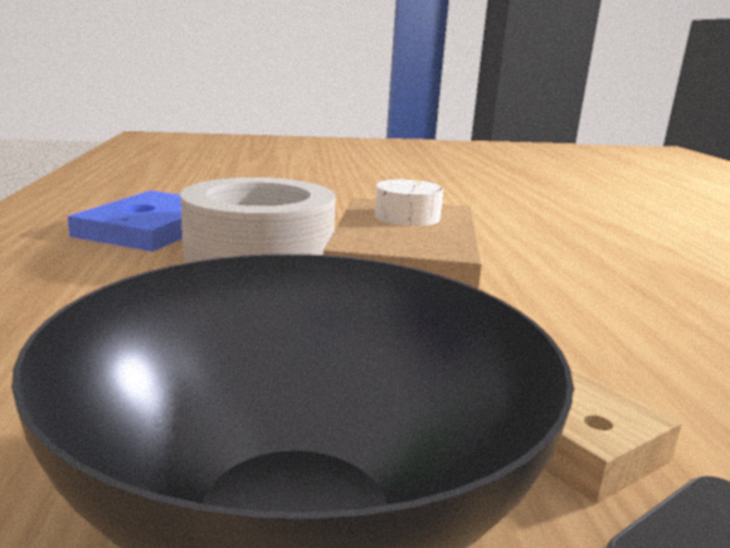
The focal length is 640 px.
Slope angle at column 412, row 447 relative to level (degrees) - 42 degrees
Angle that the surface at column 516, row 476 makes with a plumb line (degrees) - 6 degrees
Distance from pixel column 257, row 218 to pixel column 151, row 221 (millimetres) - 124 mm
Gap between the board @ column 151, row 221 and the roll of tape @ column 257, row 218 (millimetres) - 19 mm
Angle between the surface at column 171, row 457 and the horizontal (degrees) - 42 degrees
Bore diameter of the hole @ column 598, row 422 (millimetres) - 11 mm
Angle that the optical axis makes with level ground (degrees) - 20 degrees
